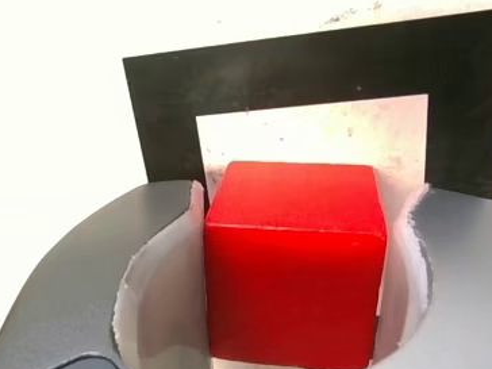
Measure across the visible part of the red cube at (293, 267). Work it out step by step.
Physical span: about 5.4 cm
Edge pixels: (290, 365), (298, 163)
Span in the image = sqrt((298 - 290)^2 + (365 - 163)^2) = 202 px
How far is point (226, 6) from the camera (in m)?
0.13
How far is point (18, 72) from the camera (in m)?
0.15
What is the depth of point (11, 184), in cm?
17.4
